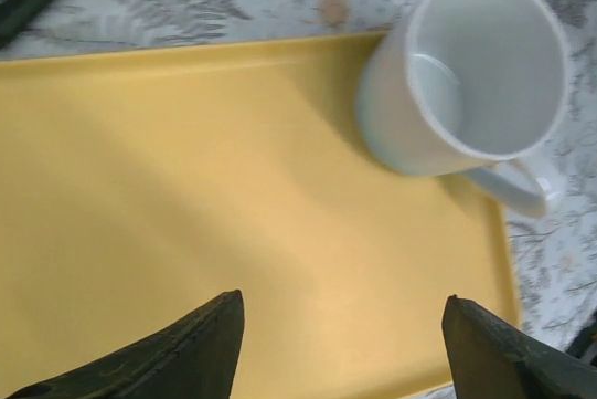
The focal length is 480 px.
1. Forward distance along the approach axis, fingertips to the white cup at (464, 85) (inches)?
7.8 inches.
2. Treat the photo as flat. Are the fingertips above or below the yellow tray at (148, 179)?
Below.
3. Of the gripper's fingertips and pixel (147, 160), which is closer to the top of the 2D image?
Pixel (147, 160).
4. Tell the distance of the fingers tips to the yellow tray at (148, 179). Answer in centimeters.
16.1 centimeters.
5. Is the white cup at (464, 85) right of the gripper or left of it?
Right.
